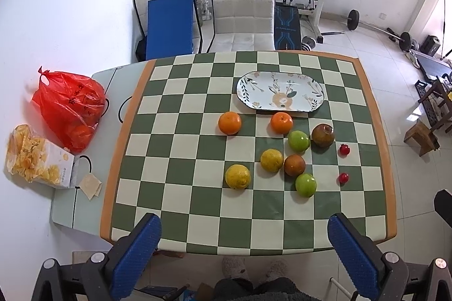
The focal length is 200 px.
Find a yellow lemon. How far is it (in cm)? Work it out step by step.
Location: (237, 174)
Endpoints: (225, 176), (250, 176)
Size in pixels = 250 - 225 = 25 px
Physical size ≈ 6.0 cm
Depth = focal length · physical size / size in pixels = 200 · 6.0 / 25 = 48.0 cm
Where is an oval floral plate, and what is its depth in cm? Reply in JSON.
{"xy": [261, 89], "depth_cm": 62.1}
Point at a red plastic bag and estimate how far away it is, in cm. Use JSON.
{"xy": [77, 116], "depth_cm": 49.5}
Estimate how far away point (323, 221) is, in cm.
47.4
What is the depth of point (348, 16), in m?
1.912
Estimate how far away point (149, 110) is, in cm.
61.1
